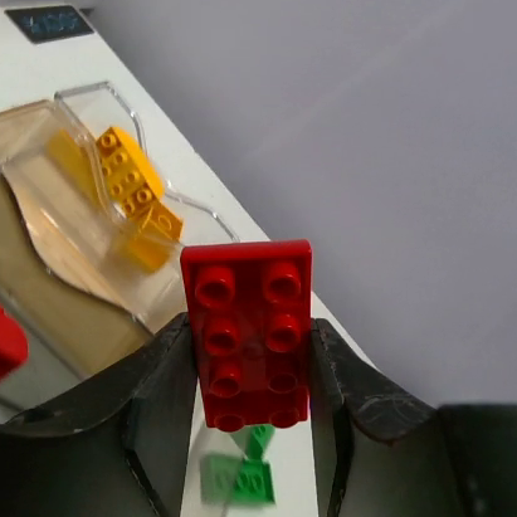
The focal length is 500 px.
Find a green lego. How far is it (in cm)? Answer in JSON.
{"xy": [223, 469], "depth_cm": 35.2}
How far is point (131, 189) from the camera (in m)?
0.36
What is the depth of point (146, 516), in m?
0.09
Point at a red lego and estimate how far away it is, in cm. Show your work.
Position in the image: (248, 289)
Endpoints: (194, 340), (308, 331)
Span in pixels = sqrt((308 - 194)^2 + (340 - 331)^2) = 114 px
Physical span ≈ 2.9 cm
Depth = focal length * physical span / span in pixels = 500 * 2.9 / 114 = 12.7 cm
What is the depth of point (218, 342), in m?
0.13
